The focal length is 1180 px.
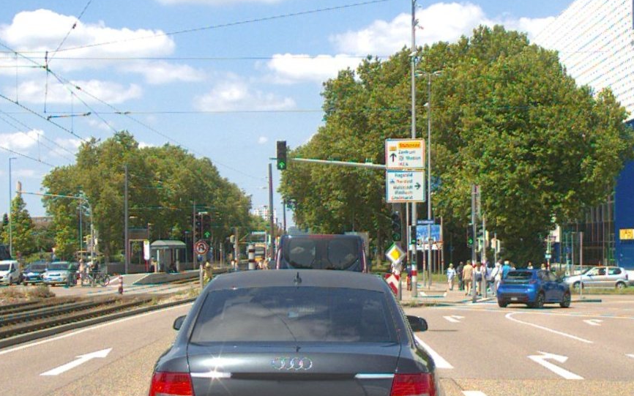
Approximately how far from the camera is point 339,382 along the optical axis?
6230 millimetres

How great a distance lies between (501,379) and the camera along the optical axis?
604 inches

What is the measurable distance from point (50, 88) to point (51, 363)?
1708cm

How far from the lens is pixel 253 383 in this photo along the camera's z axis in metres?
6.21

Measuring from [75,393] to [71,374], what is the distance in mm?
2348

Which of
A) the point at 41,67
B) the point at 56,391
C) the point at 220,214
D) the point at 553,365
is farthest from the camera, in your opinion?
the point at 220,214

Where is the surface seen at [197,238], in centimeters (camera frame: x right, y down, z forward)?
(-540, 178, 5337)

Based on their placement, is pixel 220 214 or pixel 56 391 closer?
pixel 56 391

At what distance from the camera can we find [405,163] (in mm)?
47594

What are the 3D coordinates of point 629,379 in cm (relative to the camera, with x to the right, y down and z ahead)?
(416, 230, 1557)

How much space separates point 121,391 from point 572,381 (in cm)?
575

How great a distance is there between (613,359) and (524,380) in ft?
12.9

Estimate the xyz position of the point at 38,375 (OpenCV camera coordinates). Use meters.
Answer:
(-3.72, 2.26, 15.79)

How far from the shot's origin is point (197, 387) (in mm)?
6267

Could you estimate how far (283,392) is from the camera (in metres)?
6.25

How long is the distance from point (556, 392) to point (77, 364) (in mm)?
7227

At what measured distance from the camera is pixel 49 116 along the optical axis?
110 ft

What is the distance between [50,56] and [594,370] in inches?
842

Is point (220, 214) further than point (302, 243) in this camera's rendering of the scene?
Yes

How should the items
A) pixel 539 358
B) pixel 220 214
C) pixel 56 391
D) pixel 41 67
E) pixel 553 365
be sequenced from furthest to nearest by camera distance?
pixel 220 214
pixel 41 67
pixel 539 358
pixel 553 365
pixel 56 391

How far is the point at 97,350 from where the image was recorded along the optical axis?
65.5 feet

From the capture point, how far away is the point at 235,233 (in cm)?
7708

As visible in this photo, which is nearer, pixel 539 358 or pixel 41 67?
pixel 539 358
